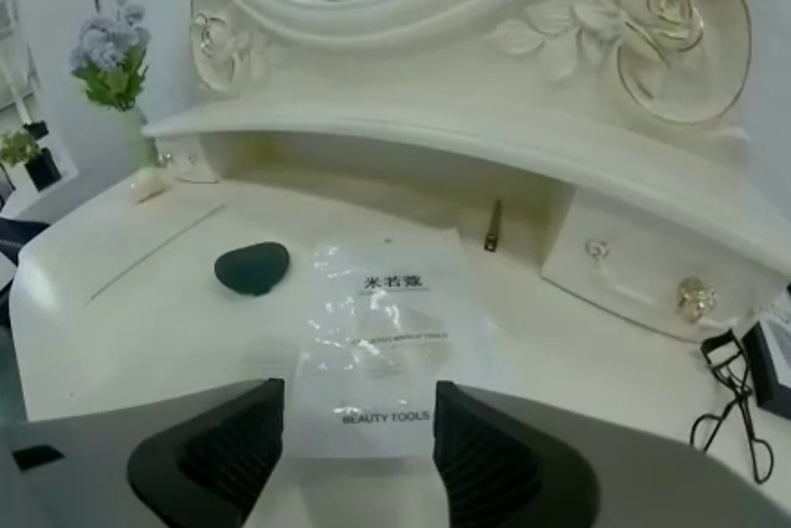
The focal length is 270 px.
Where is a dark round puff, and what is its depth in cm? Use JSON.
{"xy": [254, 269], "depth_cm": 18.7}
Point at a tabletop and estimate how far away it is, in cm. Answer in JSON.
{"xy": [109, 301], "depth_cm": 18.5}
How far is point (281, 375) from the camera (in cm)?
13.7
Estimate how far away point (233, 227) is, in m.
0.253
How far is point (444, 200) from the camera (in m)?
0.260
